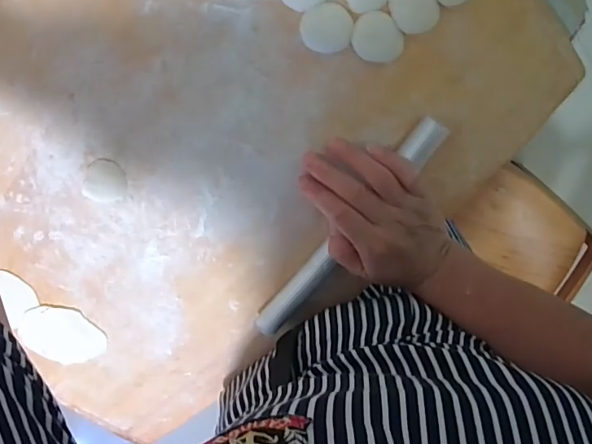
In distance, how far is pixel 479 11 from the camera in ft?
1.24

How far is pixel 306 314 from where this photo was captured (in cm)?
49.6

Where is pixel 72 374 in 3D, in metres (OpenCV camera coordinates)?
(-0.264, 0.188, 0.542)

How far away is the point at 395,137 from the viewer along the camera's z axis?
43.0 cm

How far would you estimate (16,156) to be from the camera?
400 millimetres

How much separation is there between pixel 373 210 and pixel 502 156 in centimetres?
15.6

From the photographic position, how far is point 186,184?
0.43 meters

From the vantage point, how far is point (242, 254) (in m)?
0.48

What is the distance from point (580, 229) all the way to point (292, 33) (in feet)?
3.00

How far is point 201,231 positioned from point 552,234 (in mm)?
822

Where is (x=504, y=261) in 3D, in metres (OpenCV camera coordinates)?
(0.451, 0.083, 1.003)

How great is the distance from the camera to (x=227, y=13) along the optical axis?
36.0 centimetres

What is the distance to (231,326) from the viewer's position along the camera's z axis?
519mm

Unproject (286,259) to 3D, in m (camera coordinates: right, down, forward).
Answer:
(-0.009, 0.036, 0.486)

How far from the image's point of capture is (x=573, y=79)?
42.0 centimetres
